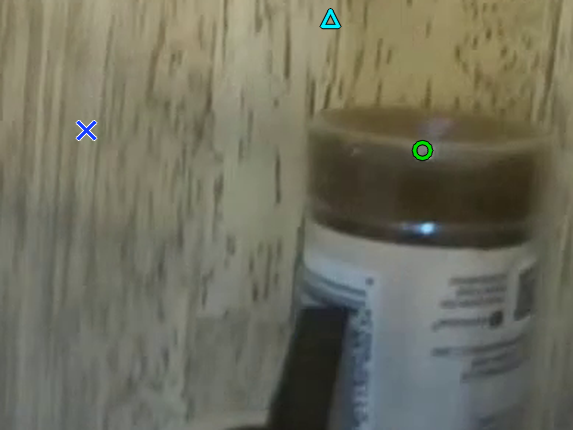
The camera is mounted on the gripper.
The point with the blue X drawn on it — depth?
I'd estimate 22.4 cm.
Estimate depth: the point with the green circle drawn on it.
That's 17.4 cm.
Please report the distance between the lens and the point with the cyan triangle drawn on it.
I'd say 21.6 cm.
